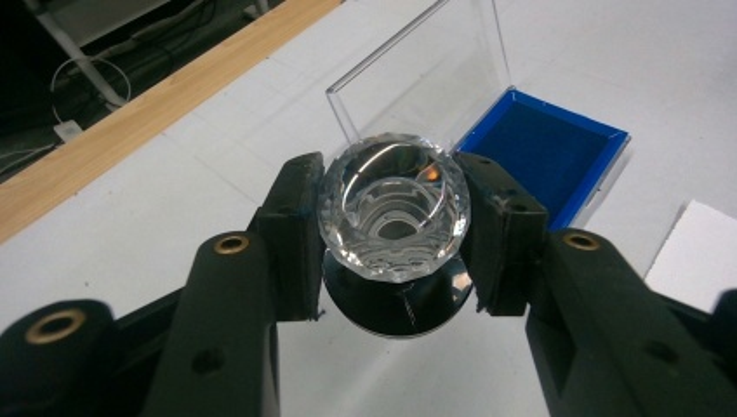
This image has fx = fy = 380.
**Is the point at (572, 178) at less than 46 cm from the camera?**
yes

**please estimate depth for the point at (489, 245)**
Depth: 8.7 cm.

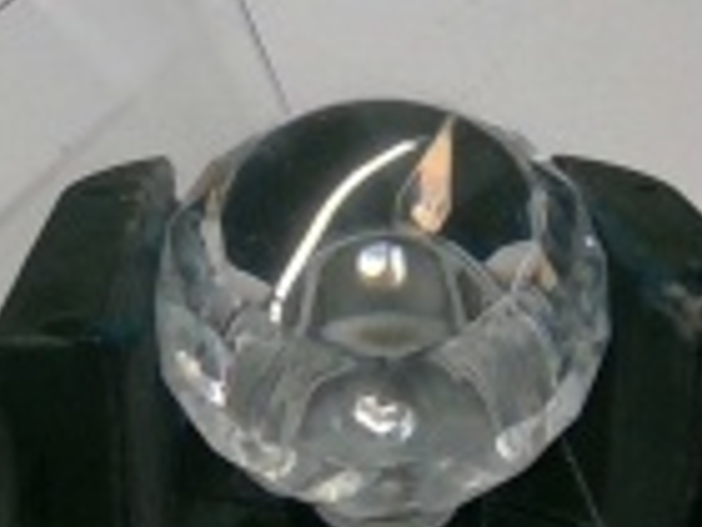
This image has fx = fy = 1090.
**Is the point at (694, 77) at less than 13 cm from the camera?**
no

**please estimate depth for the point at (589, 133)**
Depth: 29.4 cm.

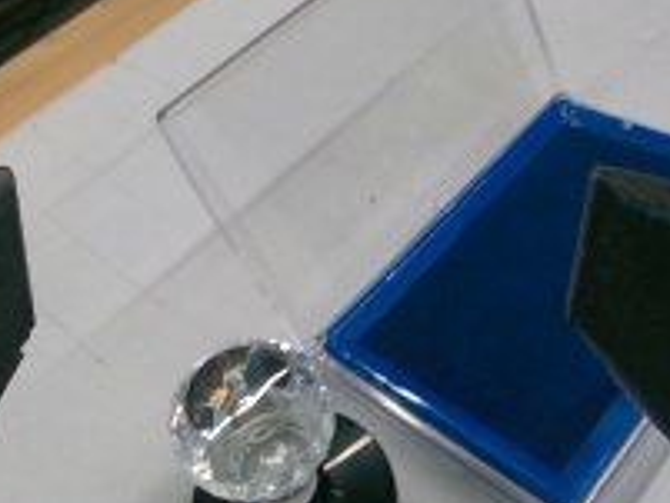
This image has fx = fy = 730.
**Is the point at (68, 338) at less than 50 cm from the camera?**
yes

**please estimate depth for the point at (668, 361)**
Depth: 9.0 cm.

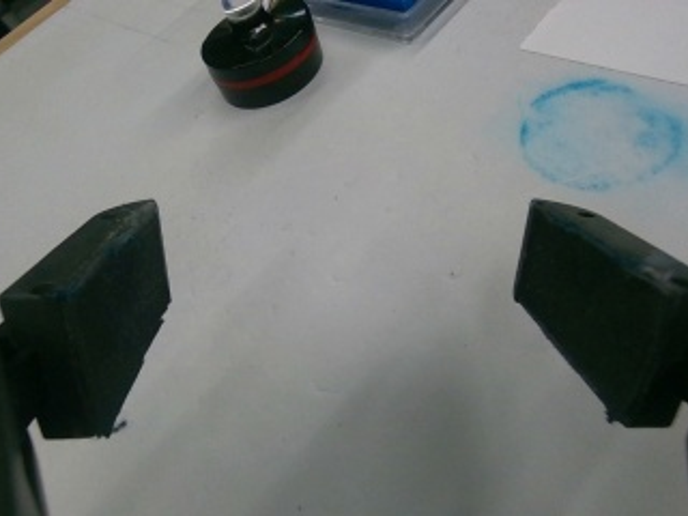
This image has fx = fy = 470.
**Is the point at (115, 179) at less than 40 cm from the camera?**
yes

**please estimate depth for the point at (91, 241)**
Depth: 8.0 cm.

